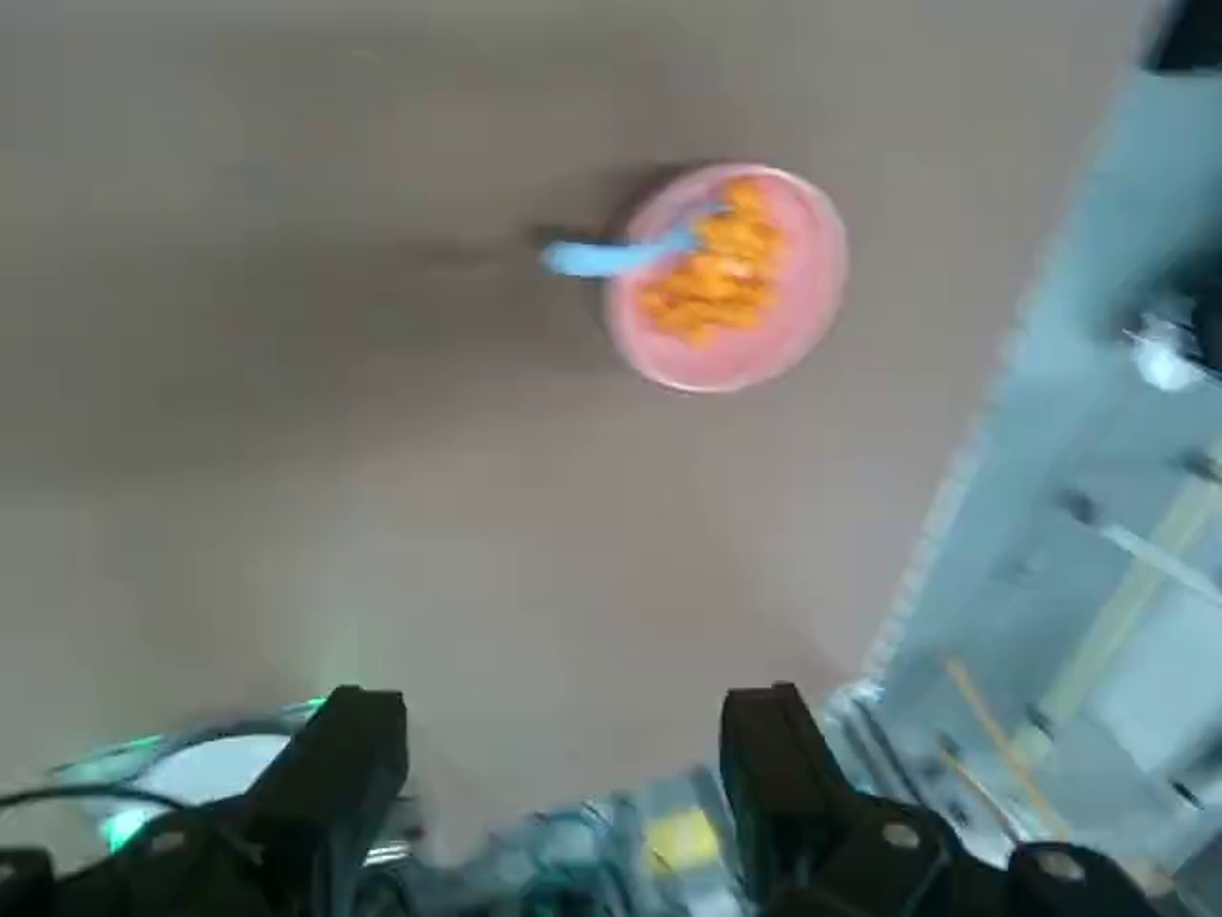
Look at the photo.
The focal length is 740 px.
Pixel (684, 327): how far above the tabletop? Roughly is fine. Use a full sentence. Measured up from the tabletop, pixel (684, 327) is at 25 mm.
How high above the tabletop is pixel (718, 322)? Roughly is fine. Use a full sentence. Pixel (718, 322) is 25 mm above the tabletop.
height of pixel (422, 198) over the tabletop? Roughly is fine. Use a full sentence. Pixel (422, 198) is 0 mm above the tabletop.
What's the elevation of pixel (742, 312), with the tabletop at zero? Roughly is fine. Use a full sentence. Measured up from the tabletop, pixel (742, 312) is at 27 mm.
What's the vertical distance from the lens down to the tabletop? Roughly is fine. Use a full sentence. The lens's height over the tabletop is 404 mm.
